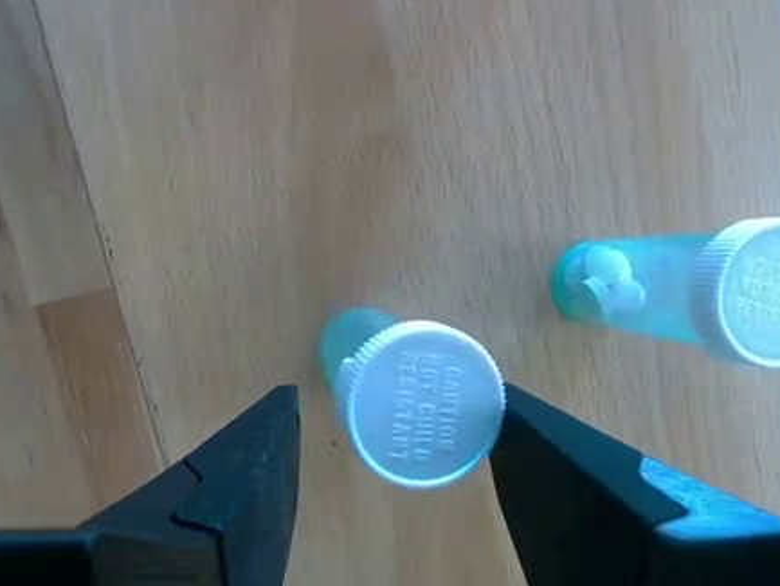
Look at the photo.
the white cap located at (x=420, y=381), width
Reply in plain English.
Width-wise, the white cap located at (x=420, y=381) comes in at 2.5 centimetres.
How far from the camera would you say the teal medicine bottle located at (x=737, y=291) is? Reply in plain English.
In camera coordinates, the teal medicine bottle located at (x=737, y=291) has a depth of 9.9 centimetres.
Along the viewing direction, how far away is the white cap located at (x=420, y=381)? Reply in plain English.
The camera sees the white cap located at (x=420, y=381) at a depth of 9.1 centimetres.
